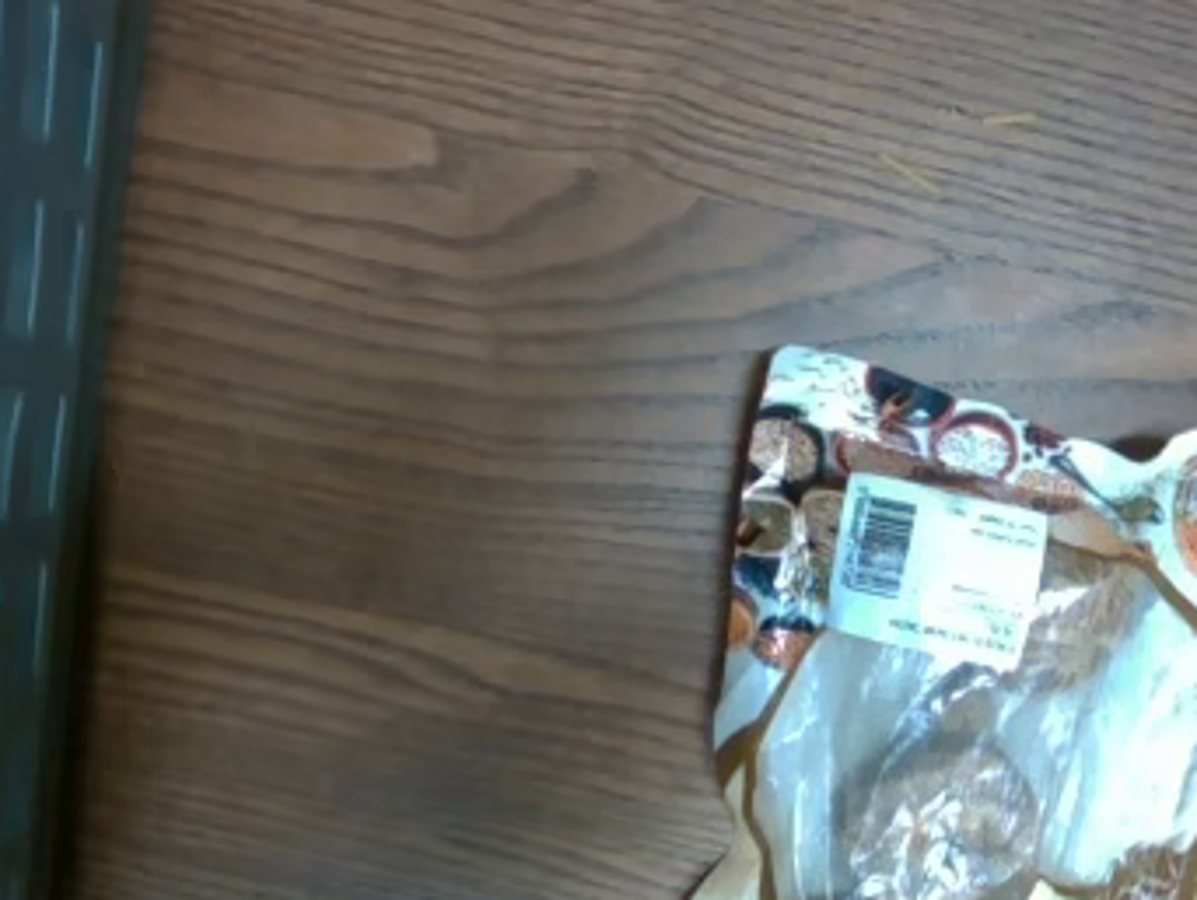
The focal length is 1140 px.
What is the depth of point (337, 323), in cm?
28.8
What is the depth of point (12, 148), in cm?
21.6
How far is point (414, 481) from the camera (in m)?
0.294
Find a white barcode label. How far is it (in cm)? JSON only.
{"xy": [939, 551], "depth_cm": 27.4}
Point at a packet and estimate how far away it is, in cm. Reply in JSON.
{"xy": [1027, 618], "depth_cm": 27.7}
